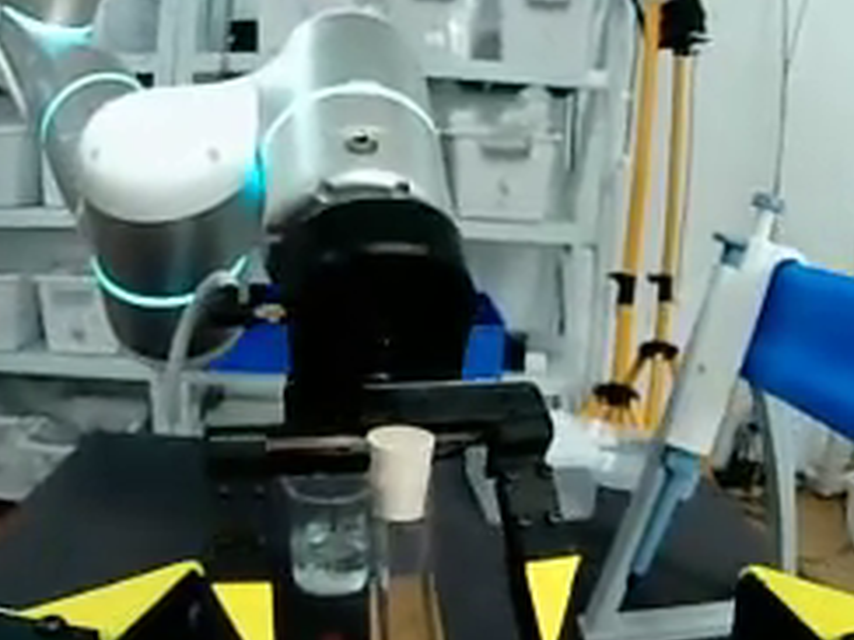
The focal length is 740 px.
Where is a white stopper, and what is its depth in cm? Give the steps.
Position in the image: (404, 452)
Opposite edges: (402, 428), (402, 519)
Size in pixels = 519 - 428 = 91 px
Real size: about 2.9 cm
Depth = focal length * real size / size in pixels = 740 * 2.9 / 91 = 23.6 cm
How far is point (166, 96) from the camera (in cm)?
38.1
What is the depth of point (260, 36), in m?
1.78
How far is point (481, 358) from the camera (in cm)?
192.9
